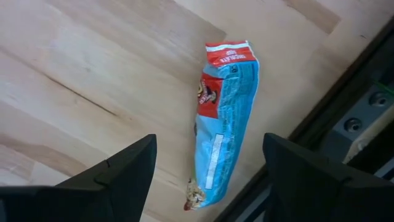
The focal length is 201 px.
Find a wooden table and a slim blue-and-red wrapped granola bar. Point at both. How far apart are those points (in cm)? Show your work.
Wooden table: pixel (92, 68), depth ≈ 14.5 cm
Slim blue-and-red wrapped granola bar: pixel (223, 120), depth ≈ 12.9 cm
Gap across the image ≈ 9.9 cm
Depth gap = 14.5 - 12.9 = 1.6 cm
Distance = √(gap across the image² + depth gap²) = √(9.9² + 1.6²) = 10.0 cm
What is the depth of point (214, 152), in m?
0.137
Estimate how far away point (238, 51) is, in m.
0.123
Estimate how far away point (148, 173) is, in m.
0.091
